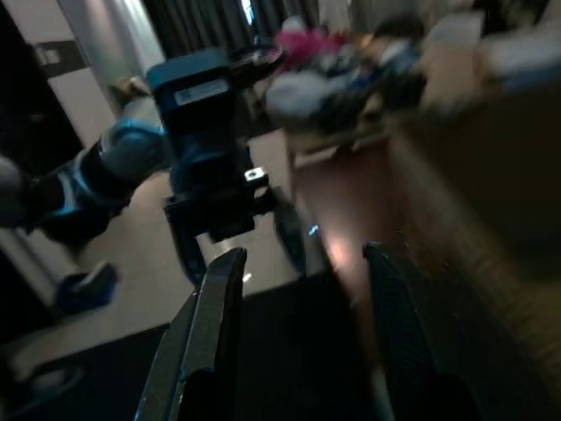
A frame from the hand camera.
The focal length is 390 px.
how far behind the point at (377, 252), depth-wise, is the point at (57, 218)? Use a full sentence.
Relative to the point at (377, 252), the point at (57, 218) is further back by 29.3 cm.
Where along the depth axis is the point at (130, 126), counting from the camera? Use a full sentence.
Seen from the camera, the point at (130, 126) lies at a depth of 34.9 cm.
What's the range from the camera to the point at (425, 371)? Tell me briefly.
The depth of the point at (425, 371) is 6.9 cm.
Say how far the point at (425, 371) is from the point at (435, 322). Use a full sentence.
Measured in 3D, the distance from the point at (425, 371) to the point at (435, 322) is 1.0 cm.
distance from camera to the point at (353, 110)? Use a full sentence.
In this image, the depth of the point at (353, 110) is roughly 95.0 cm.
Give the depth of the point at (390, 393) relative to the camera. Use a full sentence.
The photo places the point at (390, 393) at a depth of 8.1 cm.
